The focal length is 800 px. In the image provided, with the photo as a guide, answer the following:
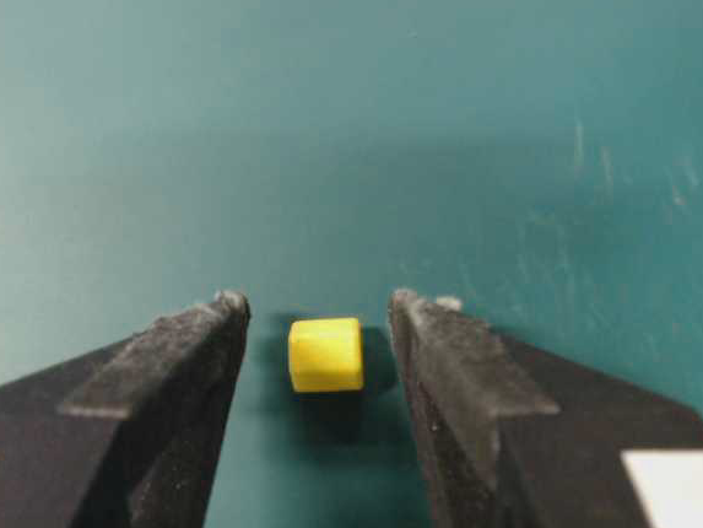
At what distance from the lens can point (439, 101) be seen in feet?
0.575

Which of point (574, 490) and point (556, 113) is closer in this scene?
point (574, 490)

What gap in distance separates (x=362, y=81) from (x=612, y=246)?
64mm

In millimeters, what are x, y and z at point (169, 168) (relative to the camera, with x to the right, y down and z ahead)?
(-40, -21, 174)

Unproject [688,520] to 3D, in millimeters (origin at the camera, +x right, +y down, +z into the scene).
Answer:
(31, 24, 74)

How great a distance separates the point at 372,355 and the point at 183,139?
0.206 feet

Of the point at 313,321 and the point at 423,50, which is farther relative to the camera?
the point at 423,50

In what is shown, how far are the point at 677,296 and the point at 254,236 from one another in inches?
3.54

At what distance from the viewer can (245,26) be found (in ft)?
0.587

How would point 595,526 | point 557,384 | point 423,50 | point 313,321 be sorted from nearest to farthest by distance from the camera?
point 595,526 → point 557,384 → point 313,321 → point 423,50

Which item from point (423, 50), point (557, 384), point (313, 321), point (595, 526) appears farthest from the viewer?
point (423, 50)

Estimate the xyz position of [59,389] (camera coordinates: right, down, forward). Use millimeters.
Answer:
(-36, 15, 97)

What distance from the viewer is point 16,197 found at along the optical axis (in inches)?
6.87

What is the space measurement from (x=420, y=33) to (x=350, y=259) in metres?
0.053

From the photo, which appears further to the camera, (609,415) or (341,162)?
(341,162)

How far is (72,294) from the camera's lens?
6.72 inches

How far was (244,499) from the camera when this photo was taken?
0.536 feet

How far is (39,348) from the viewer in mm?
169

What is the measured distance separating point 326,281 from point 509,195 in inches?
1.70

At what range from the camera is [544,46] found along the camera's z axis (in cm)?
17.6

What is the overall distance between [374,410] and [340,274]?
29 millimetres

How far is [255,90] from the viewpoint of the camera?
0.176 metres

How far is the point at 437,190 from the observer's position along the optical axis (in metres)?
0.172
